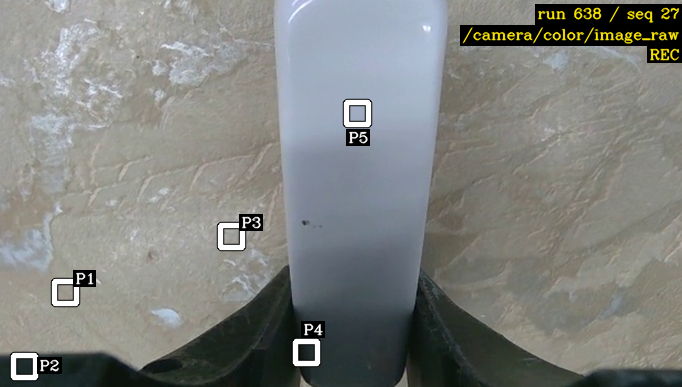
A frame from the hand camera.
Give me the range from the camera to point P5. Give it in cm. Estimated at 8.2cm.
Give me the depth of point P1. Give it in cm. Point P1 sits about 15.4cm away.
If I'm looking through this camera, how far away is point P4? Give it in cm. That's 11.4cm.
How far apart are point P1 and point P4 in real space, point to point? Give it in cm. About 9.0cm.
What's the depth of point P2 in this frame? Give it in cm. About 3.3cm from the camera.
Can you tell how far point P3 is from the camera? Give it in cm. It's roughly 14.7cm from the lens.
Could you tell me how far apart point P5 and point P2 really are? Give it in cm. approx 6.0cm
